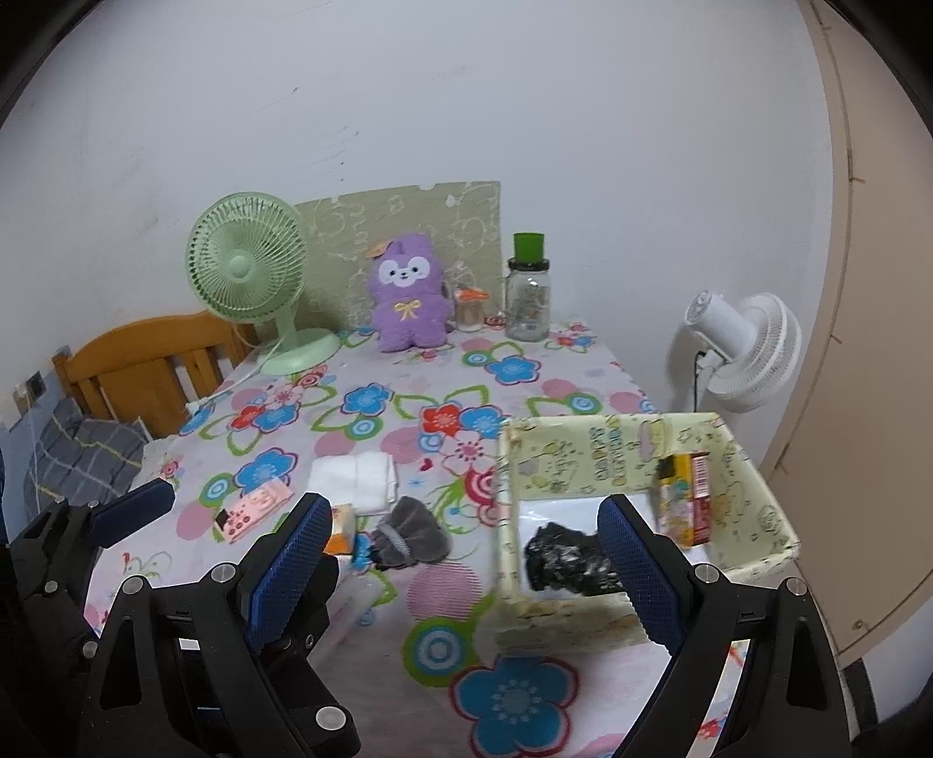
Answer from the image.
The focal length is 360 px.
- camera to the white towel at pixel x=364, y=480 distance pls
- 33.0 cm.
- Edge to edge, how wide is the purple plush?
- 12.3 cm.
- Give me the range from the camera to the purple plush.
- 58.8 cm.
